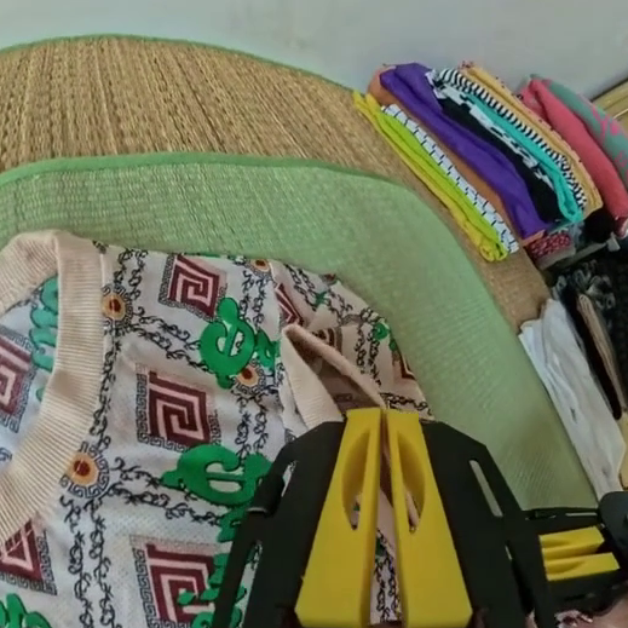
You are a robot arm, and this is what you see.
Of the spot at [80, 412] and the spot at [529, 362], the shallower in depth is the spot at [80, 412].
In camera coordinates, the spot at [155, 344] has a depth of eighteen centimetres.
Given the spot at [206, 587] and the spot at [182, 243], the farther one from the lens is the spot at [182, 243].
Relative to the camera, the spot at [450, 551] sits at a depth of six centimetres.
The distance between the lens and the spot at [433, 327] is thirty-three centimetres.
